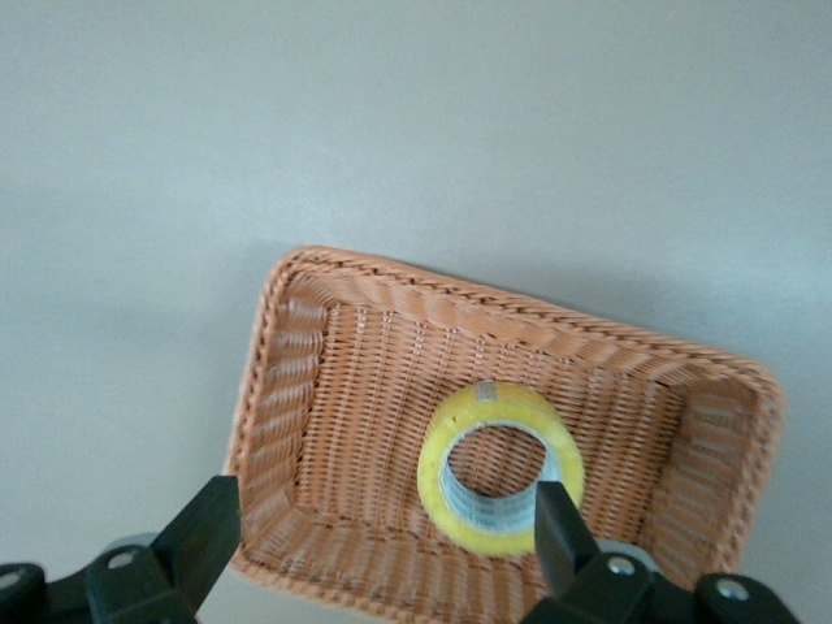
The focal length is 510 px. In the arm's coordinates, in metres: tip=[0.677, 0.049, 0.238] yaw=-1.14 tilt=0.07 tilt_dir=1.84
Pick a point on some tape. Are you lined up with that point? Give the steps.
Tape: pixel (494, 402)
Going straight down, the gripper lands at: (428, 376)
Offset right in the image ≈ 0.046 m
Offset up in the image ≈ -0.008 m
Image right, in the arm's axes = (cos(yaw), sin(yaw)) = (cos(-1.14), sin(-1.14)) = (0.418, -0.909)
Image up, in the arm's axes = (-sin(yaw), cos(yaw)) = (0.909, 0.418)
Move = offset right × image right + offset up × image up = 0.046 × (0.418, -0.909) + (-0.008) × (0.909, 0.418) = (0.012, -0.045) m
Goal = tip + move = (0.677, 0.049) + (0.012, -0.045) = (0.689, 0.004) m
Distance to move = √(0.012² + (-0.045)²) = 0.047 m
Lined up (within 0.02 m)? 0.047 ≥ 0.02, so no
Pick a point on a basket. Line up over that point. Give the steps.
Basket: pixel (280, 391)
Going straight down, the gripper lands at: (428, 376)
Offset right in the image ≈ -0.107 m
Offset up in the image ≈ -0.006 m
Image right, in the arm's axes = (cos(yaw), sin(yaw)) = (cos(-1.14), sin(-1.14)) = (0.418, -0.909)
Image up, in the arm's axes = (-sin(yaw), cos(yaw)) = (0.909, 0.418)
Move = offset right × image right + offset up × image up = -0.107 × (0.418, -0.909) + (-0.006) × (0.909, 0.418) = (-0.050, 0.095) m
Goal = tip + move = (0.677, 0.049) + (-0.050, 0.095) = (0.627, 0.144) m
Distance to move = √((-0.050)² + 0.095²) = 0.107 m
Lined up to begin with (within 0.02 m)? 0.107 ≥ 0.02, so no
